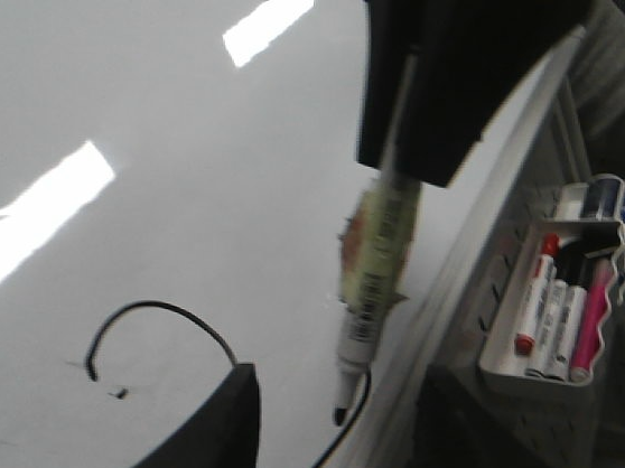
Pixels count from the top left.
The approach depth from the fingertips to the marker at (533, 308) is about 33.0 centimeters.
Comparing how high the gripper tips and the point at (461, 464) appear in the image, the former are higher.
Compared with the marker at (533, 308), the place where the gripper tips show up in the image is lower.
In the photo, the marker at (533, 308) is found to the right of the gripper.
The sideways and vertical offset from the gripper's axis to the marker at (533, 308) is 17.3 centimeters to the right and 14.6 centimeters down.
